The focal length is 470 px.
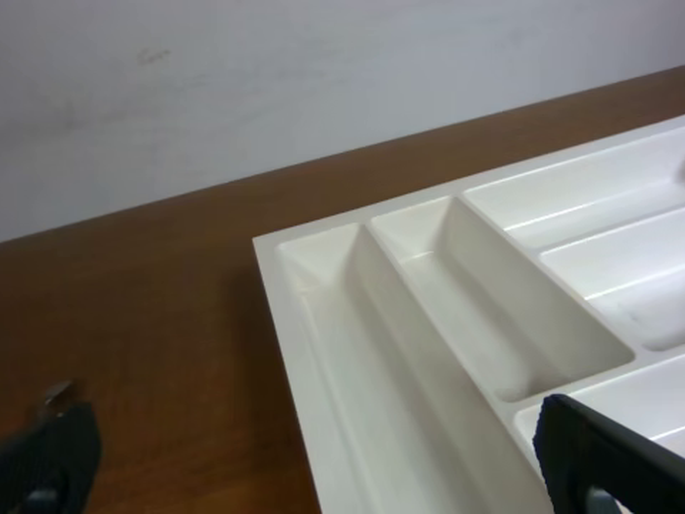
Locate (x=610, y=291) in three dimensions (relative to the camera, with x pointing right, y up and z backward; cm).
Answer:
(19.0, -2.5, -33.6)

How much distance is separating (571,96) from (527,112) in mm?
80

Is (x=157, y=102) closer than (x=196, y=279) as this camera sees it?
No

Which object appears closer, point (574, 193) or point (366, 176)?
point (574, 193)

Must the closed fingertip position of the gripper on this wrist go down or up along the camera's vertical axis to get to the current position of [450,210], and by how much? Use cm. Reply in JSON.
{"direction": "up", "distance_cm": 7.3}

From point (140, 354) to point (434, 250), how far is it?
25.6 cm

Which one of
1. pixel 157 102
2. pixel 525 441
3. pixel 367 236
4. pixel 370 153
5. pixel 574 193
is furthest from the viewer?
pixel 370 153

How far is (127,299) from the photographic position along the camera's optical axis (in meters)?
0.422

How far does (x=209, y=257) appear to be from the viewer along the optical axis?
458 mm

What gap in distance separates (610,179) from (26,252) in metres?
0.627

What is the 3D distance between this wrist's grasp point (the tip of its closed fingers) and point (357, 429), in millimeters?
196

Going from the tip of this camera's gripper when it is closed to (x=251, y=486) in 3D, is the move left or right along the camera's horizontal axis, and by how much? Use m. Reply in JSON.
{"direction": "left", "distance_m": 0.046}

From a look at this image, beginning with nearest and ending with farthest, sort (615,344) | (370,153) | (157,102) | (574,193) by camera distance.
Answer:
1. (615,344)
2. (574,193)
3. (157,102)
4. (370,153)

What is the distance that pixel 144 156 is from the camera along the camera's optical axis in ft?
1.837

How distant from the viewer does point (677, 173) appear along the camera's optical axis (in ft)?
1.460

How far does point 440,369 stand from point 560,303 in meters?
0.083

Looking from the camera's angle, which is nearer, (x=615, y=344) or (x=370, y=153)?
(x=615, y=344)

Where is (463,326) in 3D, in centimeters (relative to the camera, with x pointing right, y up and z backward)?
(8.5, -4.9, -33.4)

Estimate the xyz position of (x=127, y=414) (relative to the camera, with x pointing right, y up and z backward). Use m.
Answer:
(-0.147, -0.108, -0.309)

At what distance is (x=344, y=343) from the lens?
1.103 ft

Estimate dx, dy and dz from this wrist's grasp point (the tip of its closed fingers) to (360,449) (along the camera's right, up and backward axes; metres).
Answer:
(0.015, -0.077, -0.172)

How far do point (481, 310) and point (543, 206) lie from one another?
0.449 ft

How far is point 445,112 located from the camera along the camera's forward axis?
639mm

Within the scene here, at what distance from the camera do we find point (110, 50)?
19.54 inches

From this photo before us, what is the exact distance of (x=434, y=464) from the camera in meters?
0.253

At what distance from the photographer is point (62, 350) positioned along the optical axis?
374mm

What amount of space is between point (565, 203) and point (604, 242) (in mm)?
103
